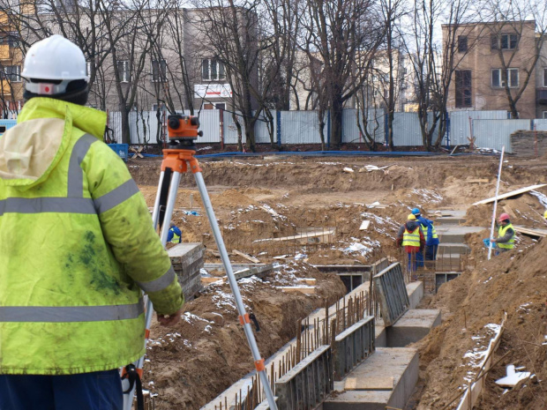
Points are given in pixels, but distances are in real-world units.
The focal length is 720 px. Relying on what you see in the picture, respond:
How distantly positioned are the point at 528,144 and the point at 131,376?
104 feet

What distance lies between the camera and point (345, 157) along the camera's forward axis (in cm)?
3003

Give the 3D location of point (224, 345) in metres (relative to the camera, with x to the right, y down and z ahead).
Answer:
(-0.51, 1.47, 7.58)

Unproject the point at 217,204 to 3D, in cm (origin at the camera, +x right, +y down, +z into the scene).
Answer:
(-153, -2, 1980)

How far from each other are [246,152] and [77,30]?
356 inches

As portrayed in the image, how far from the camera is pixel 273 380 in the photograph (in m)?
5.20

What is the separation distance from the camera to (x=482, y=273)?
1088cm

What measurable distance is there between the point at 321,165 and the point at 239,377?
19308 mm

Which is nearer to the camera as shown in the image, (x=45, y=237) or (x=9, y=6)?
(x=45, y=237)

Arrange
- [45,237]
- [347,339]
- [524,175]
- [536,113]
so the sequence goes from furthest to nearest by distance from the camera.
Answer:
[536,113], [524,175], [347,339], [45,237]

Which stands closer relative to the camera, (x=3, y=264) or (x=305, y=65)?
(x=3, y=264)

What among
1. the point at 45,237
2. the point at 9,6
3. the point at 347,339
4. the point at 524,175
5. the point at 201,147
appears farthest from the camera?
the point at 201,147

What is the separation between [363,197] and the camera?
926 inches

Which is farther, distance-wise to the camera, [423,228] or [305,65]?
[305,65]

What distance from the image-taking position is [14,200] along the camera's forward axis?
89.7 inches

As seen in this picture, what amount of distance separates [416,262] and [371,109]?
841 inches

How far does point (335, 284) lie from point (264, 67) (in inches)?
1090

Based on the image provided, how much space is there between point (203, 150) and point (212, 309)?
26.2 metres

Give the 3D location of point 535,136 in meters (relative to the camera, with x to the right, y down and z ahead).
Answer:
(11.43, -3.00, 31.48)

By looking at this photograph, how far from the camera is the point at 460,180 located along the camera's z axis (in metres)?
23.7

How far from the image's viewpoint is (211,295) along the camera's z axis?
8.84 m

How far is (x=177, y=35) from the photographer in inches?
1483

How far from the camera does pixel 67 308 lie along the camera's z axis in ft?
7.32
